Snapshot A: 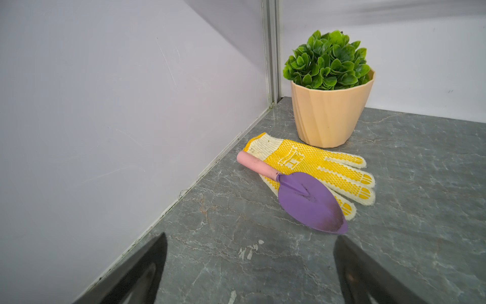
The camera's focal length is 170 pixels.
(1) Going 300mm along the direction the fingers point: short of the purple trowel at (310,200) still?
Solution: no
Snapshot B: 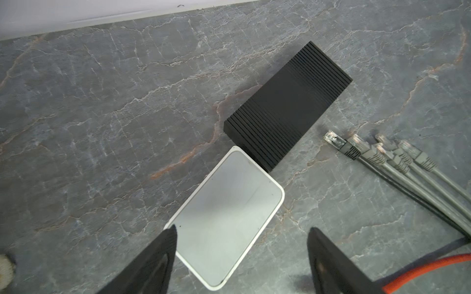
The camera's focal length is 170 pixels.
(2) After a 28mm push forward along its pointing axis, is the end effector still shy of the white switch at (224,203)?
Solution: yes
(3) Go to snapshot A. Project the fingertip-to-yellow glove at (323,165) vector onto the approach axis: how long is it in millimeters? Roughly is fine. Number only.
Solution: 201
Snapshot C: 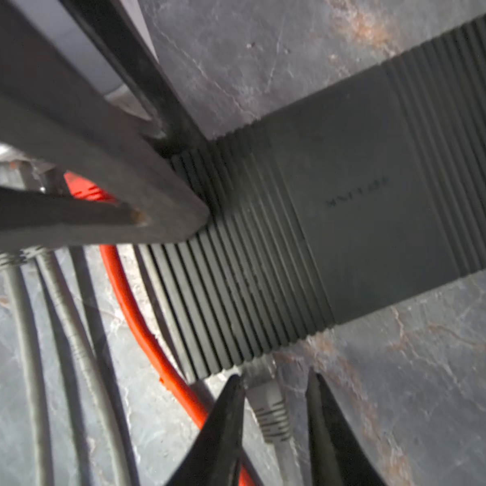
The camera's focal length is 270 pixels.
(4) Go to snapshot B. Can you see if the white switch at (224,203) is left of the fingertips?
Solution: yes
